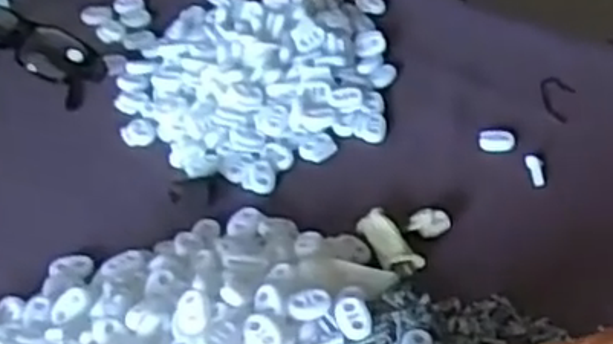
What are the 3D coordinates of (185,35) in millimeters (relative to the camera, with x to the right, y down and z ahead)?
(-84, -95, 664)

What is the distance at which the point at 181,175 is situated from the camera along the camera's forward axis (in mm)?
565

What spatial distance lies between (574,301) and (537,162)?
0.327ft

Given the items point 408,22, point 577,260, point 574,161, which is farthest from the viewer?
point 408,22

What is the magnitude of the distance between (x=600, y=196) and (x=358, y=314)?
17.5cm

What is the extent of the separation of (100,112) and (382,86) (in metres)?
0.183

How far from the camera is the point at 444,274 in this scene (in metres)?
0.484

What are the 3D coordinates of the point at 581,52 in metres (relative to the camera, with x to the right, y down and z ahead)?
(0.183, -0.079, 0.612)

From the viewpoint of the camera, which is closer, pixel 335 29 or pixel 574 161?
pixel 574 161

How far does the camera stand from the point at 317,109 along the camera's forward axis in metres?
0.583

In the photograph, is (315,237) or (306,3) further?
(306,3)

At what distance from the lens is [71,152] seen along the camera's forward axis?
59.2 cm

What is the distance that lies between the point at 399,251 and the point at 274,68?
17.5 cm

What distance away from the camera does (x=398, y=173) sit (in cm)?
55.2

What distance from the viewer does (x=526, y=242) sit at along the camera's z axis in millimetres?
498

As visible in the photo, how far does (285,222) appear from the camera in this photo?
51.4 centimetres

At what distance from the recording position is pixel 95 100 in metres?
0.625

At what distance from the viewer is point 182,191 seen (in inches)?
21.56

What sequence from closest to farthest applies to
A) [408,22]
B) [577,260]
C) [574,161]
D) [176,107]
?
[577,260], [574,161], [176,107], [408,22]

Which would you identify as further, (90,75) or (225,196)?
(90,75)

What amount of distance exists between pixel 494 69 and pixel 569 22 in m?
1.612

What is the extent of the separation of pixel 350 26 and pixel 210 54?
9.9 cm

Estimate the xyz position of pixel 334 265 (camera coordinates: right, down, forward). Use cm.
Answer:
(1.4, 4.7, 47.2)
